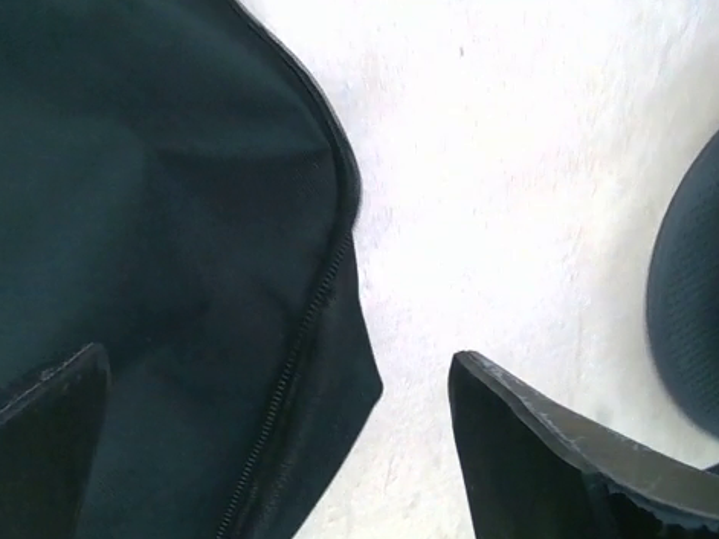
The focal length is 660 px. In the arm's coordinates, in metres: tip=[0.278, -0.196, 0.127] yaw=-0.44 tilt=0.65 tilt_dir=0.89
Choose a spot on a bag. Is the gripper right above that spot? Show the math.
Bag: pixel (3, 153)
Going straight down, the gripper lands at: (238, 255)
Error right in the picture ~ -0.077 m
Error up in the picture ~ 0.040 m
Picture right, in the arm's axes = (cos(yaw), sin(yaw)) = (cos(-0.44), sin(-0.44)) = (0.905, -0.426)
Picture up, in the arm's axes = (-sin(yaw), cos(yaw)) = (0.426, 0.905)
Move = error right * picture right + error up * picture up = -0.077 * (0.905, -0.426) + 0.040 * (0.426, 0.905) = (-0.053, 0.069) m
Goal = tip + move = (0.278, -0.196) + (-0.053, 0.069) = (0.225, -0.127) m
Length of the move = sqrt((-0.053)**2 + 0.069**2) = 0.087 m
Lined up (within 0.02 m)? 0.087 >= 0.02, so no
